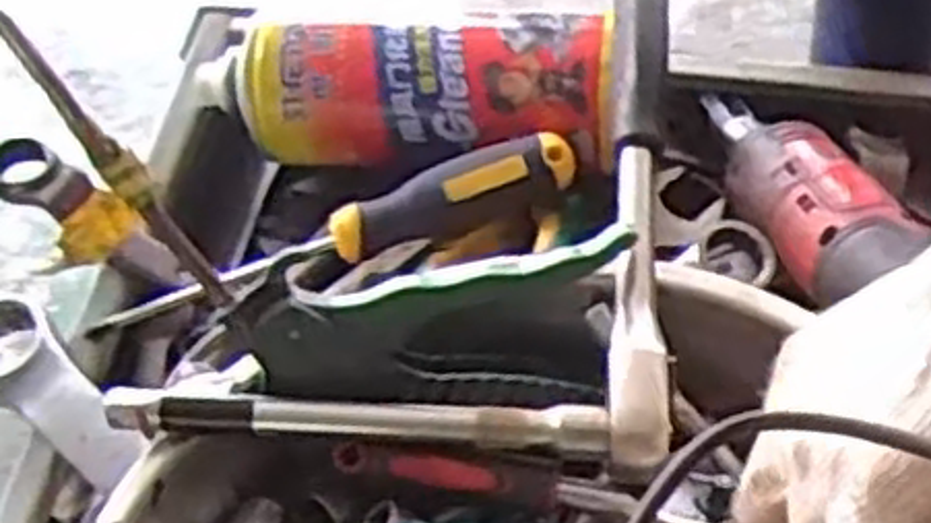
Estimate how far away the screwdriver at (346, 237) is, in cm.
49.0
